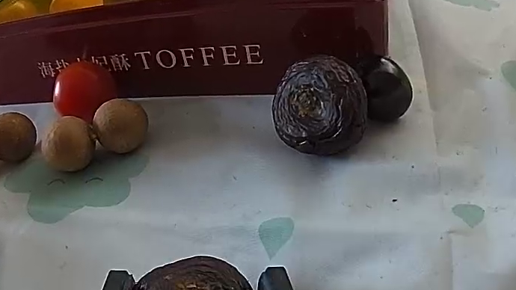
Operator: Versus the red tomato at x=84, y=86, is the small dark round fruit at x=387, y=86 further right or further left in the image?
Robot: Right.
Operator: quick one: does the small brown fruit at x=122, y=122 move right or left to get to the small dark round fruit at x=387, y=86?
Robot: Right.
Operator: Is the small brown fruit at x=122, y=122 less than 5 cm in width? Answer yes or no.
Robot: Yes.
